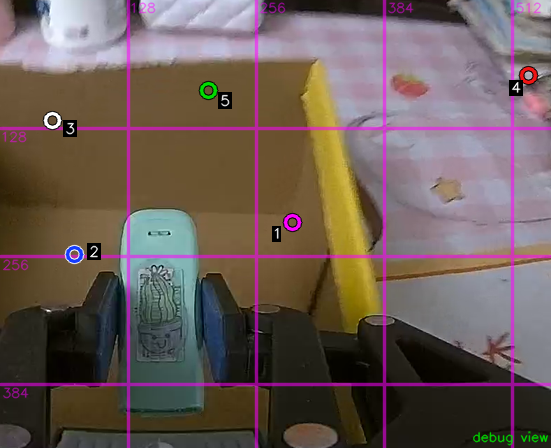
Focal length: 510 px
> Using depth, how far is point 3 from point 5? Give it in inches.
roughly 3.7 inches
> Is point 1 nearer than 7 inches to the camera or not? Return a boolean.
false
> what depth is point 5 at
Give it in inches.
roughly 10.9 inches
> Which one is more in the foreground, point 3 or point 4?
point 3
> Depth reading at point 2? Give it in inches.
roughly 12.4 inches
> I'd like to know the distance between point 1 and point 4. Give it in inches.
roughly 11.7 inches
